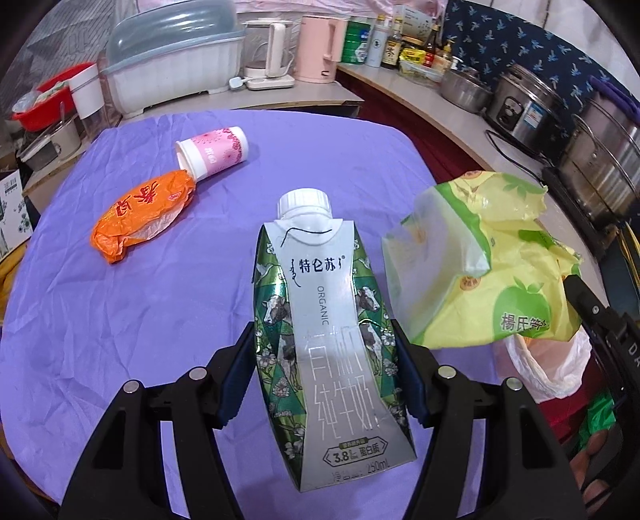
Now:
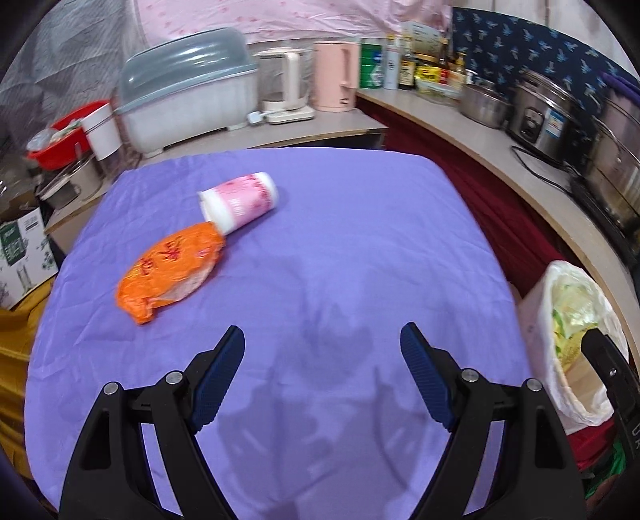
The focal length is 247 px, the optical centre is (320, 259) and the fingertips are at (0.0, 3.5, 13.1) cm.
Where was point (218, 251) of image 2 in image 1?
[189, 194]
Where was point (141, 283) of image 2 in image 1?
[115, 223]
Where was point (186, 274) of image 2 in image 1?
[158, 214]
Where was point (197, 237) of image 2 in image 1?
[171, 182]
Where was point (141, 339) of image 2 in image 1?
[110, 277]
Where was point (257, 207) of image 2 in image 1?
[229, 157]
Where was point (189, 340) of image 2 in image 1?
[156, 278]
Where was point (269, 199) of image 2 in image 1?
[241, 151]
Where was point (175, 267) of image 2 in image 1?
[148, 208]
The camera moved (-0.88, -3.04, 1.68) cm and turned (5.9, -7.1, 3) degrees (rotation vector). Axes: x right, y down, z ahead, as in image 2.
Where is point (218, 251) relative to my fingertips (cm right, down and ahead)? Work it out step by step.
In image 1: (189, 194)
Lens distortion: too large to triangulate
Estimated depth ≈ 24.8 cm
Right of the camera ≈ -11.0 cm
Down from the camera ≈ -0.9 cm
From the fingertips = (right, down, depth) - fingertips = (-11.0, -0.9, 24.8) - (0.0, 3.5, 13.1) = (-11.0, -4.4, 11.7) cm
Would closing now pinch that exact spot? no
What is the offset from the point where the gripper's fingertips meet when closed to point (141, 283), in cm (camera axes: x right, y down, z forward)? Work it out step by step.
In image 1: (115, 223)
Lens distortion: too large to triangulate
Estimated depth ≈ 20.3 cm
Right of the camera ≈ -18.4 cm
Down from the camera ≈ 2.4 cm
From the fingertips = (right, down, depth) - fingertips = (-18.4, 2.4, 20.3) - (0.0, 3.5, 13.1) = (-18.4, -1.1, 7.2) cm
Would closing now pinch that exact spot? no
